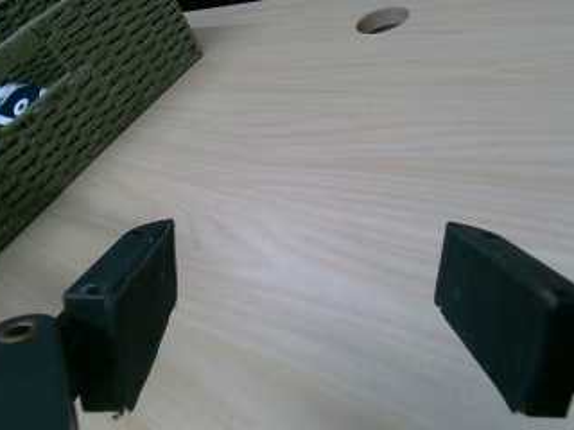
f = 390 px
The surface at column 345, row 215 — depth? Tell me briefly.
Roughly 9.3 inches from the viewpoint.
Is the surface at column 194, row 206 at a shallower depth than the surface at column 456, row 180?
Nope
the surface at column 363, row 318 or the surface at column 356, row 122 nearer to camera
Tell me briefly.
the surface at column 363, row 318
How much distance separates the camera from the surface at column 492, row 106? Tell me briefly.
Close to 10.0 inches.
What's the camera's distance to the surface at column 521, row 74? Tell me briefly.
That's 10.5 inches.
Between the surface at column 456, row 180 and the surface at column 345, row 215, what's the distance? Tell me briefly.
Estimated: 2.6 inches.
